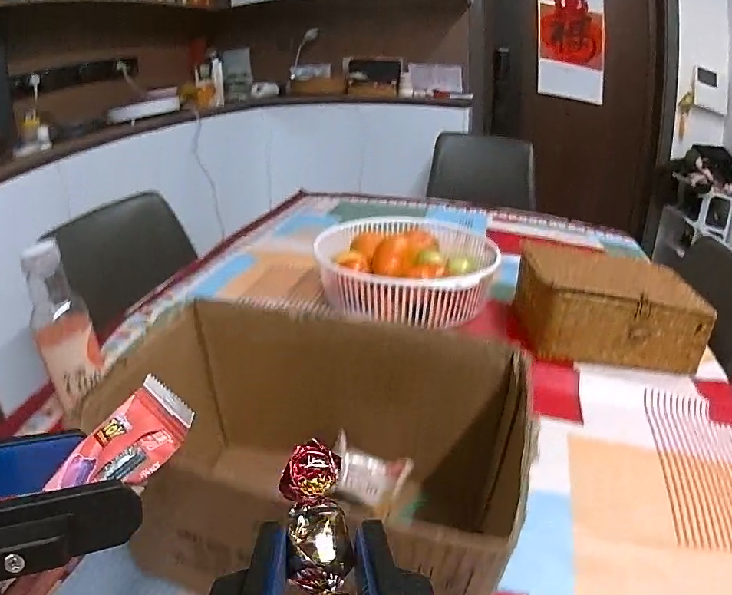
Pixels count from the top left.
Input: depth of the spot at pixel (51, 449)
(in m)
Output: Depth: 0.11 meters.
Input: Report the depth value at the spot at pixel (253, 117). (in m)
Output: Roughly 1.91 meters.
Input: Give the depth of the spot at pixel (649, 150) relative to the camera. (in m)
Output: 1.98 meters, roughly.
